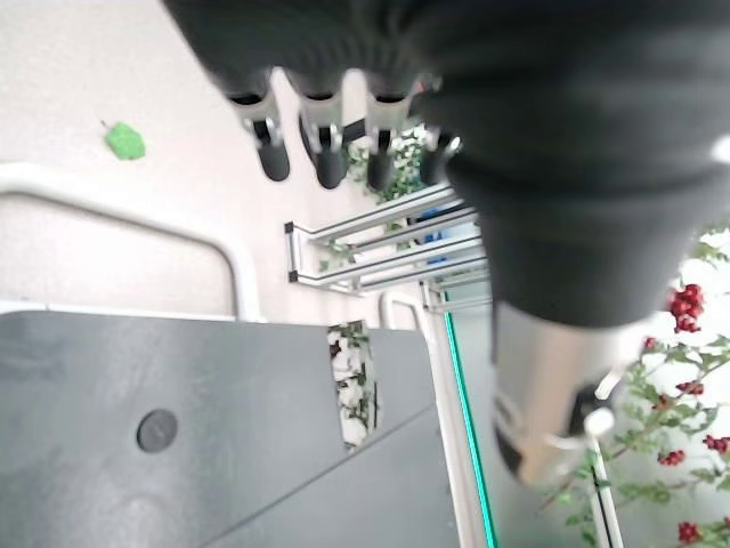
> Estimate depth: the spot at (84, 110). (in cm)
64.7 centimetres.
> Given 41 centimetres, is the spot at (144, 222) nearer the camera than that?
nope
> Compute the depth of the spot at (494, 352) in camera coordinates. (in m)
I'd estimate 0.089 metres.
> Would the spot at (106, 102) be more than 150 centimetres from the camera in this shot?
nope
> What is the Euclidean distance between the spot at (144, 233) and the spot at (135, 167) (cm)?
My estimate is 14.0 centimetres.
